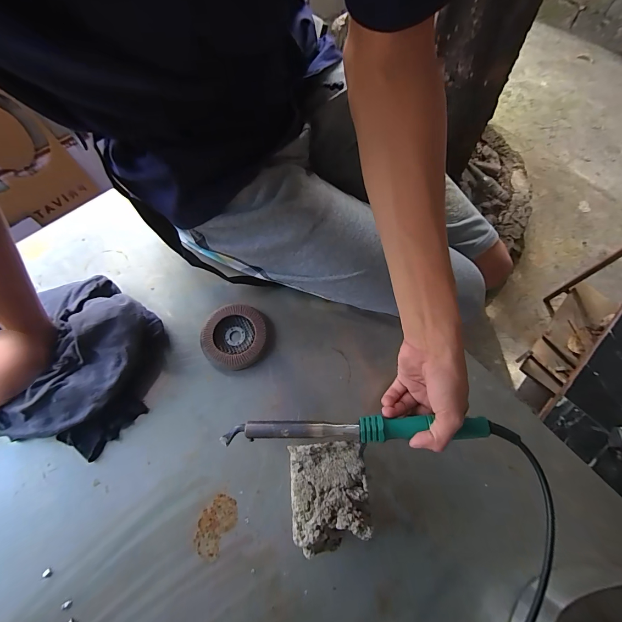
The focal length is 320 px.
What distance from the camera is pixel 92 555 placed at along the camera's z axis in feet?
1.20

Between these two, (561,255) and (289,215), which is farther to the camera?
(561,255)

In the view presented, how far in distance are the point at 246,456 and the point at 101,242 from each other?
399 millimetres

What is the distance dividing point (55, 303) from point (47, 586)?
0.33m

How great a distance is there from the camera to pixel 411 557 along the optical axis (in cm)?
35.8

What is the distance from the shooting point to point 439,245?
0.938ft

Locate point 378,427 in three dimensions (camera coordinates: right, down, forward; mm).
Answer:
(69, 118, 326)

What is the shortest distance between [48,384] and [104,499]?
0.15 metres

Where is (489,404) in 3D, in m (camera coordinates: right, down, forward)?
(0.243, 0.127, 0.438)

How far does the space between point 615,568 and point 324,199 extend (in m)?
0.51

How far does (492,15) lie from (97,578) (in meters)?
1.39

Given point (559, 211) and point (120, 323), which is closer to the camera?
point (120, 323)

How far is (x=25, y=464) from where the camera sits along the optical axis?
1.312 feet

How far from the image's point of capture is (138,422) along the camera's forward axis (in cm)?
41.6

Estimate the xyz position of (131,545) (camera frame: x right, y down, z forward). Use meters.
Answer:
(-0.204, 0.267, 0.367)

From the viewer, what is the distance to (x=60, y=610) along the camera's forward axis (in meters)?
0.35

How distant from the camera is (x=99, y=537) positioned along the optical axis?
0.37 metres

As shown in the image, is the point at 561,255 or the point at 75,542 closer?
the point at 75,542

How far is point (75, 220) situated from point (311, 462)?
0.52 metres

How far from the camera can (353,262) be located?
15.24 inches

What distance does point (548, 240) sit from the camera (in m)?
1.45
